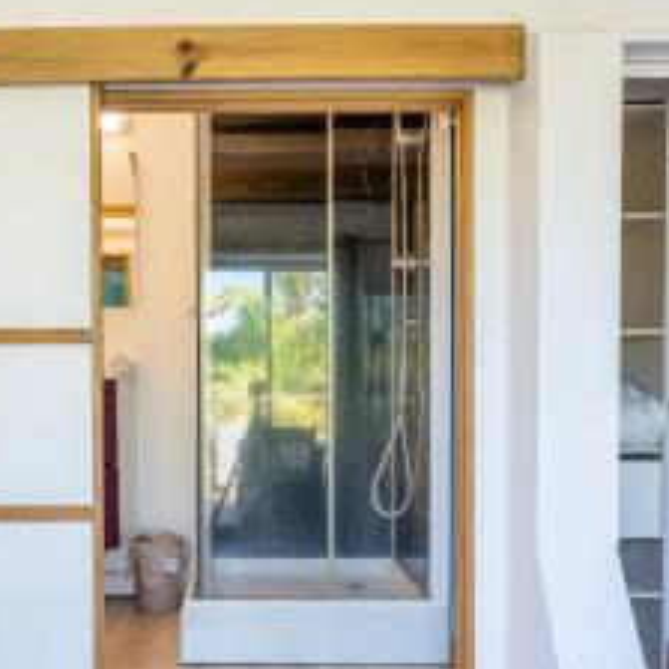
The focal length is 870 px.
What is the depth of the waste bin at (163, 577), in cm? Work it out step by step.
Edges: (159, 530), (159, 614)
Real size ≈ 39.6 cm
Apparent size = 614 - 530 = 84 px
Depth = focal length * real size / apparent size = 870 * 39.6 / 84 = 410.1 cm
